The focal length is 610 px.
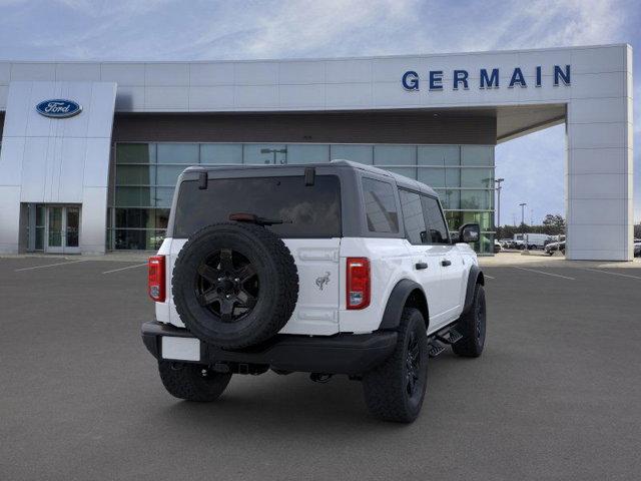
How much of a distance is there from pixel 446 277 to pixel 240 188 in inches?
87.6

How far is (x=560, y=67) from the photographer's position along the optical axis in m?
28.1

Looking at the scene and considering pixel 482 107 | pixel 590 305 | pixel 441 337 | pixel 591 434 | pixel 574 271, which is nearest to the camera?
pixel 591 434

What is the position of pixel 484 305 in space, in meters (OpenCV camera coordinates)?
(1.93, 0.76, 7.20)

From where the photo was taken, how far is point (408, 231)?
4.92m

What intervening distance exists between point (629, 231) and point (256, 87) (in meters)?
18.8

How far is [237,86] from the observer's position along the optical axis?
2977 centimetres

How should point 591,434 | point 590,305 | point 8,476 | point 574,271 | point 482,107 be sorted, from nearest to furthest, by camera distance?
1. point 8,476
2. point 591,434
3. point 590,305
4. point 574,271
5. point 482,107

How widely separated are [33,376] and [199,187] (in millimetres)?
2764

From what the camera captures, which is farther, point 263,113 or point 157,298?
point 263,113

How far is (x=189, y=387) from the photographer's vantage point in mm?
4754

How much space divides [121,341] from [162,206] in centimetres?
2462

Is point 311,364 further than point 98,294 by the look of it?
No

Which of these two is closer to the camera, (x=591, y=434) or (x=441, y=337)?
(x=591, y=434)

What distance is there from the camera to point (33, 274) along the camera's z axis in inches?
717

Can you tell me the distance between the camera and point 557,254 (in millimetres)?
42250

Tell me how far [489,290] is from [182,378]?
11.3 meters

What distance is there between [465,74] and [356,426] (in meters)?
26.6

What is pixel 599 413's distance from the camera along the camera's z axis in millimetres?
4676

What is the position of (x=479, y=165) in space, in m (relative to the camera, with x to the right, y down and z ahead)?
(7.99, -3.75, 30.69)

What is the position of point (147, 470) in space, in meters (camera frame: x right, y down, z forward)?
(-1.00, 1.33, 3.53)

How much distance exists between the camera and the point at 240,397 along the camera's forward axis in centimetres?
512

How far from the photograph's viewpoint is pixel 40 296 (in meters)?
12.6
